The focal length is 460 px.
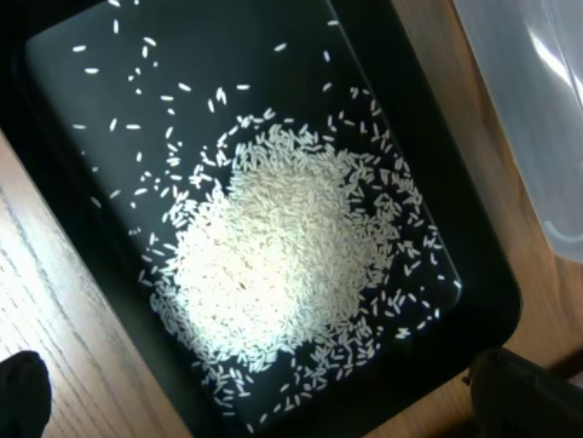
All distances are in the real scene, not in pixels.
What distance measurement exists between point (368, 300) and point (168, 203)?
12.9 centimetres

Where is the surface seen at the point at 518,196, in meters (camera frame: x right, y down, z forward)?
(0.142, -0.015, 0.302)

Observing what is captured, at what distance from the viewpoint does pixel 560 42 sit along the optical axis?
22.1 centimetres

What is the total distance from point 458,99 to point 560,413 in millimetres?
241

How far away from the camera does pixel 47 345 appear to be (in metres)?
0.238

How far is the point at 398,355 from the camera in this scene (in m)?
0.286

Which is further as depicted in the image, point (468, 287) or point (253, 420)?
point (468, 287)

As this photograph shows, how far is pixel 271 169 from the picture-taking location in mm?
254

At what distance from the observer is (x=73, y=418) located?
24.6 centimetres

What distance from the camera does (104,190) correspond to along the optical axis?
23.3cm

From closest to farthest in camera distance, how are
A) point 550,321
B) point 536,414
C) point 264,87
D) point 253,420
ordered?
point 536,414
point 264,87
point 253,420
point 550,321

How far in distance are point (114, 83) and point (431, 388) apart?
235 millimetres

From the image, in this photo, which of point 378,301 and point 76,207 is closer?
point 76,207

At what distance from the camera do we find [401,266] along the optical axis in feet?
0.924

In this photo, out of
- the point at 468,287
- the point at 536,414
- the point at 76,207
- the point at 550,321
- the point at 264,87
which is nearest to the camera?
the point at 536,414

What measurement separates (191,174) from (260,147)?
0.130ft

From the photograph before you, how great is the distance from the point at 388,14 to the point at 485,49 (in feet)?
0.238

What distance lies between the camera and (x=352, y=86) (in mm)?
261

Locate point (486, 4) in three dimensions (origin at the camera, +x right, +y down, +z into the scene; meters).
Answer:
(0.104, -0.114, 0.252)

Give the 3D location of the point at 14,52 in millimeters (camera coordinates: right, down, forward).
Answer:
(-134, -81, 212)

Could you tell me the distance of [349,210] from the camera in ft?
0.882

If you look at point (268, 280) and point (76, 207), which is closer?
point (76, 207)

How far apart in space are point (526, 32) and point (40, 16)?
0.237m
